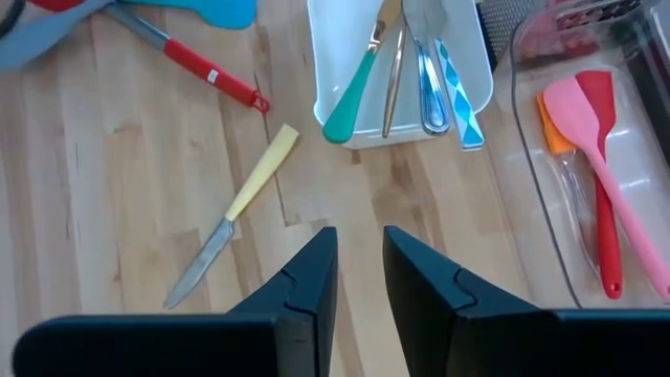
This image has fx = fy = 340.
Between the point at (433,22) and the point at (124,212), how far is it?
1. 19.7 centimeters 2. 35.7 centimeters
2. 35.7 centimeters

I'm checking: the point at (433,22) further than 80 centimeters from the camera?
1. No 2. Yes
1. No

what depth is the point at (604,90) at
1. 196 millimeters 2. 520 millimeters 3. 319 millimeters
3. 319 millimeters

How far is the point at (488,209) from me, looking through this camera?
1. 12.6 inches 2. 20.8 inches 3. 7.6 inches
1. 12.6 inches

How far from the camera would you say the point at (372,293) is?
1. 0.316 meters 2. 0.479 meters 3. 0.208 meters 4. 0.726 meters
1. 0.316 meters

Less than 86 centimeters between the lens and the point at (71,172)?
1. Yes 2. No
1. Yes

